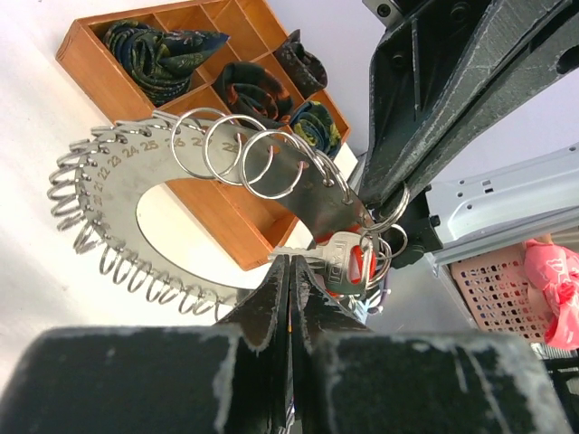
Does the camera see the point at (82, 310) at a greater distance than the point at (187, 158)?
yes
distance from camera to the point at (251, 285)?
approx. 37.2 centimetres
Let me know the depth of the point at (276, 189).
approx. 13.0 centimetres
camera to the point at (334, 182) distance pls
approx. 12.8 centimetres
